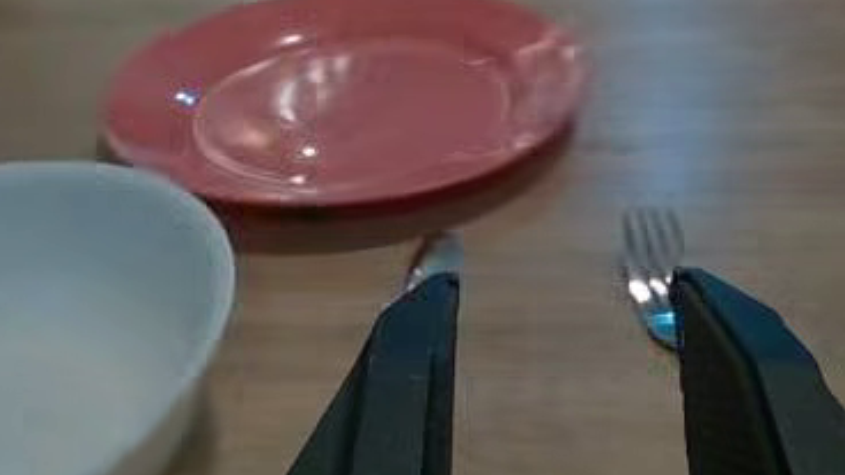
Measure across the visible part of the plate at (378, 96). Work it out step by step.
Real span ~ 19.4 cm
Endpoints: (111, 96), (579, 96)
Span in the image = 579 - 111 = 468 px
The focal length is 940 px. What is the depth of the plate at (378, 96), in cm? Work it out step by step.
Depth = focal length * real span / span in the image = 940 * 19.4 / 468 = 39.0 cm
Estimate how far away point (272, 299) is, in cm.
29.2
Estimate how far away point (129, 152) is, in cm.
34.8
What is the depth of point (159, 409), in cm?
19.7
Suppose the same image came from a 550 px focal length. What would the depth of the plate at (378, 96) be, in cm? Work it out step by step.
Depth = focal length * real span / span in the image = 550 * 19.4 / 468 = 22.8 cm
